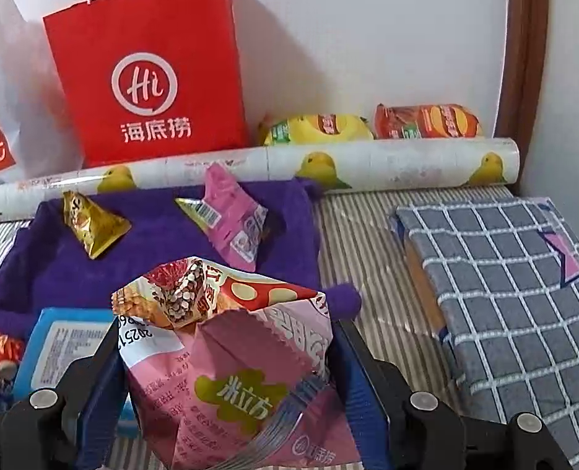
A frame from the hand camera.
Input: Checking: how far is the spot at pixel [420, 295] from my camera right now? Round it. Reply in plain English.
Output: As far as I can tell, the spot at pixel [420, 295] is 36 centimetres from the camera.
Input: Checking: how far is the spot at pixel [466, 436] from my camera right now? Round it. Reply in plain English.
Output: As far as I can tell, the spot at pixel [466, 436] is 7 centimetres from the camera.
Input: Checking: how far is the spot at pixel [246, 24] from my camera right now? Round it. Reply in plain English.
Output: As far as I can tell, the spot at pixel [246, 24] is 49 centimetres from the camera.
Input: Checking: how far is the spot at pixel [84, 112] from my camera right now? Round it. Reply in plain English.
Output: As far as I can tell, the spot at pixel [84, 112] is 43 centimetres from the camera.
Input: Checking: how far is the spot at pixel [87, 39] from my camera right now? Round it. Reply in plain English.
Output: As far as I can tell, the spot at pixel [87, 39] is 36 centimetres from the camera.
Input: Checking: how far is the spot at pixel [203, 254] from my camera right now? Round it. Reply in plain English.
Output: As far as I can tell, the spot at pixel [203, 254] is 40 centimetres from the camera.
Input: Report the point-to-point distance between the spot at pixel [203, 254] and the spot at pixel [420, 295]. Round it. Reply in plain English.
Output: The segment joining the spot at pixel [203, 254] and the spot at pixel [420, 295] has a length of 23 centimetres.
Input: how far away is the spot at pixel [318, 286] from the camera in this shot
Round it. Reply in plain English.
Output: Seen from the camera, the spot at pixel [318, 286] lies at a depth of 33 centimetres.
